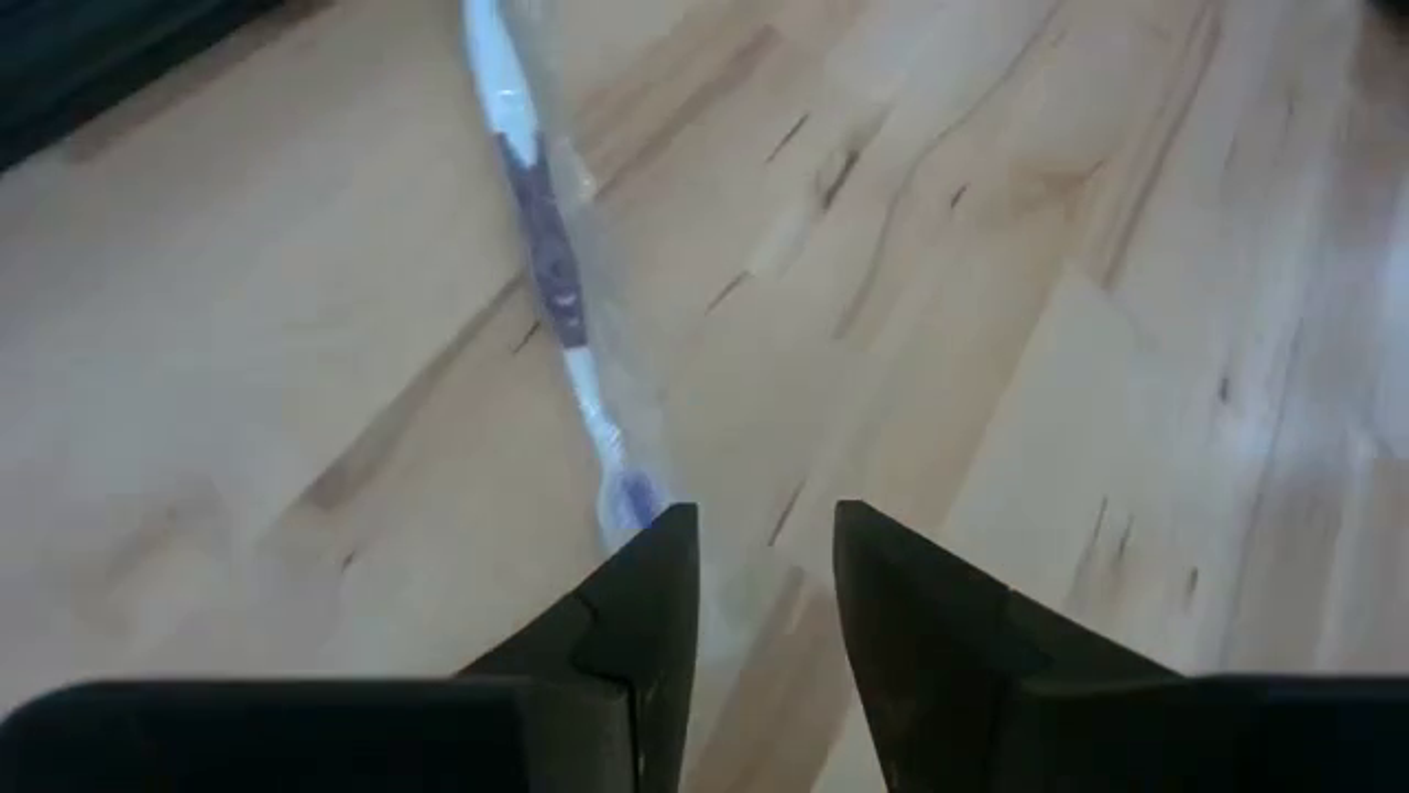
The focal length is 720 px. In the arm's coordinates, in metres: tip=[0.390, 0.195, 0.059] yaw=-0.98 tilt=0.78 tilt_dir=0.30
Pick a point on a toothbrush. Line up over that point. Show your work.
Toothbrush: pixel (628, 494)
Spot straight below the gripper: (674, 589)
Gap right in the picture ≈ -0.013 m
Gap up in the picture ≈ 0.022 m
Picture right, in the arm's axes = (cos(yaw), sin(yaw)) = (cos(-0.98), sin(-0.98)) = (0.557, -0.830)
Picture up, in the arm's axes = (-sin(yaw), cos(yaw)) = (0.830, 0.557)
Move = gap right × picture right + gap up × picture up = -0.013 × (0.557, -0.830) + 0.022 × (0.830, 0.557) = (0.011, 0.023) m
Target = tip + move = (0.390, 0.195) + (0.011, 0.023) = (0.401, 0.218) m
Distance to move = √(0.011² + 0.023²) = 0.025 m
Lined up before moving (within 0.02 m)? 0.025 ≥ 0.02, so no
